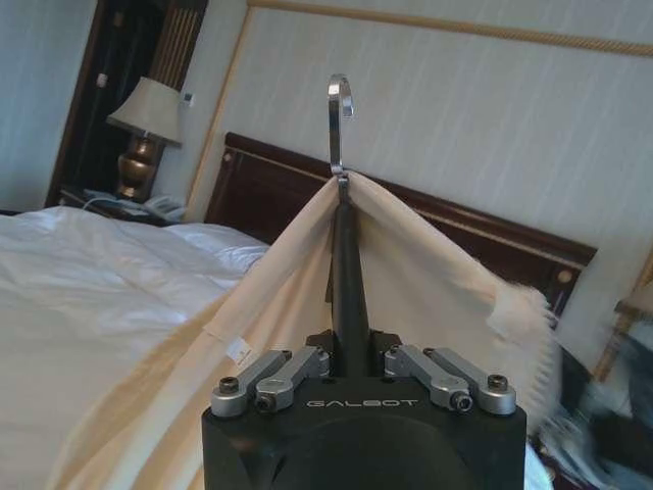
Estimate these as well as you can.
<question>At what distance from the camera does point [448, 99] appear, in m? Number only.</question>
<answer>1.89</answer>
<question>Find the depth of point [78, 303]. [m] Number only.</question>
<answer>0.94</answer>
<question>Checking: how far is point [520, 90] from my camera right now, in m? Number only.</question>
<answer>1.76</answer>
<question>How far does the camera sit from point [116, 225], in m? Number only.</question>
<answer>1.52</answer>
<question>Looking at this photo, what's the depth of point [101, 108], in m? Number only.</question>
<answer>3.32</answer>
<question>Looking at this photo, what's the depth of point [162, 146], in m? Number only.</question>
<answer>2.68</answer>
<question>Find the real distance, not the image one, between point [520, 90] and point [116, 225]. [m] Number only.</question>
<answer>1.78</answer>
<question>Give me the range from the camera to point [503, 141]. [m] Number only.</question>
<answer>1.78</answer>
